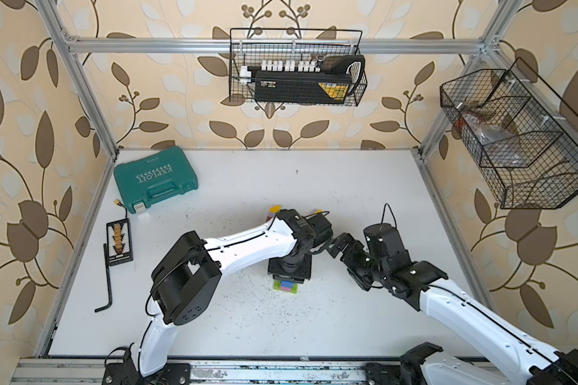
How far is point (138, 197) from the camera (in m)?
1.037
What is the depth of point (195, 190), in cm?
111.3
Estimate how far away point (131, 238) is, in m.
1.006
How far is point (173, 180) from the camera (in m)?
1.071
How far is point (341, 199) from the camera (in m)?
1.089
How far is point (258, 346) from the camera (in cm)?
81.5
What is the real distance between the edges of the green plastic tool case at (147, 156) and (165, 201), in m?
0.180
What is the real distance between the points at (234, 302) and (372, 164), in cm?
72.9
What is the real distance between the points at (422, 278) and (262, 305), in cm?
42.5
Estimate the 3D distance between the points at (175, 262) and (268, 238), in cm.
16.8
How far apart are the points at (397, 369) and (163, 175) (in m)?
0.850
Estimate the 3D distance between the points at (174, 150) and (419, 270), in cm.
86.0
